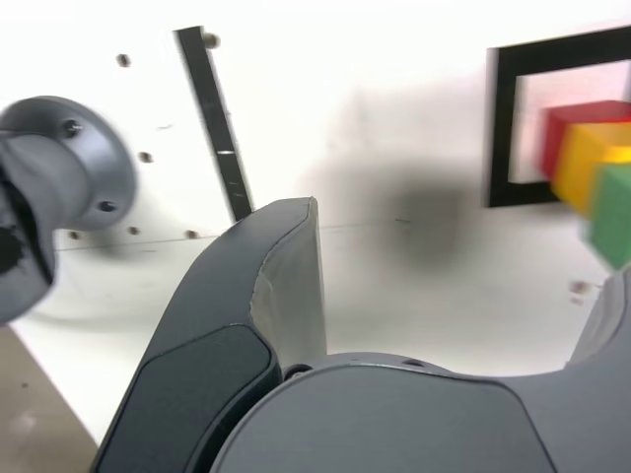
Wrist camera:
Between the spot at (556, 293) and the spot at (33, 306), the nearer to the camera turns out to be the spot at (33, 306).
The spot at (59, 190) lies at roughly 24.8 cm from the camera.
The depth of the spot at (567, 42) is 21.9 cm.
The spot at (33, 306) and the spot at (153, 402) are 21.8 cm apart.
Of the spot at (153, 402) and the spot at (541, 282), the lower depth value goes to the spot at (153, 402).
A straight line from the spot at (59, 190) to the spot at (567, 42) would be 32.3 cm long.
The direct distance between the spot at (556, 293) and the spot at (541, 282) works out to 1.7 cm.
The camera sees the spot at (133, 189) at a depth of 29.7 cm.
